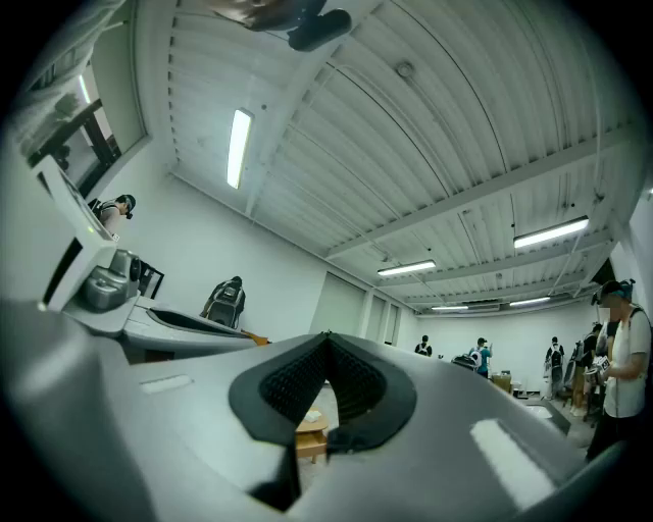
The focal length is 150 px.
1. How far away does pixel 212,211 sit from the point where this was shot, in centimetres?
250.6 centimetres.
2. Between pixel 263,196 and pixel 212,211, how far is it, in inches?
45.5 inches.
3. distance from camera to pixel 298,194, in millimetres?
2202 millimetres.
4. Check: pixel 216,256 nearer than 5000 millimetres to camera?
Yes.
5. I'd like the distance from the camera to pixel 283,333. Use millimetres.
2790 millimetres.
